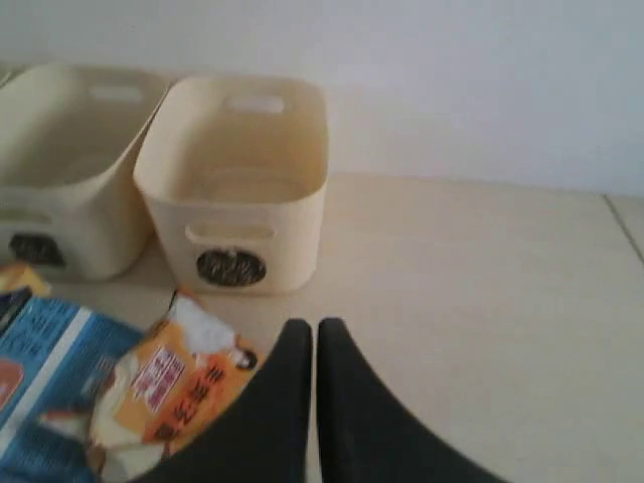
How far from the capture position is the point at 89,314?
1.403 feet

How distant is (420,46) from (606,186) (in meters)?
0.323

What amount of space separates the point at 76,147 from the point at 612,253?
0.682m

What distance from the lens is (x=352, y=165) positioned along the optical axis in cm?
67.5

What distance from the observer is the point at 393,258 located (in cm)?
57.2

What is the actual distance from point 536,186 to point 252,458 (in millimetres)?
680

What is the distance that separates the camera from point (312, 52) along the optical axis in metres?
0.565

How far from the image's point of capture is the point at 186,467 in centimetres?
6.1

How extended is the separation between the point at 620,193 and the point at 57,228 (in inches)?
26.44

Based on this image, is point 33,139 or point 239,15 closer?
point 239,15

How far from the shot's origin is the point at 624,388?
18.05 inches

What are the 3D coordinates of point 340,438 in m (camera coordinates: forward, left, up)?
(0.070, -0.003, -0.031)

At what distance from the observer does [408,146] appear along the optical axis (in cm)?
64.3

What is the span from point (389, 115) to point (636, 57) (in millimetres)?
267

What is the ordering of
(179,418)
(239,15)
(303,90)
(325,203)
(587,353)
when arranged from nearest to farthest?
(179,418), (587,353), (239,15), (303,90), (325,203)

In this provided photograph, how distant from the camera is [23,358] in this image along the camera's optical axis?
384 mm

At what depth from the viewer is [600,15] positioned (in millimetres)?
506

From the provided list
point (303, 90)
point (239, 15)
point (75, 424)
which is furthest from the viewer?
point (303, 90)

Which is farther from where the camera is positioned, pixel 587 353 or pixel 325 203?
pixel 325 203

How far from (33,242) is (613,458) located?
54.9 cm

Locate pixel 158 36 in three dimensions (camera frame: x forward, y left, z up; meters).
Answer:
(0.571, 0.185, 0.210)

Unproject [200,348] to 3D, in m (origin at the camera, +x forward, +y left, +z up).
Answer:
(0.404, 0.097, -0.104)

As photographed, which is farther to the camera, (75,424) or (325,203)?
(325,203)
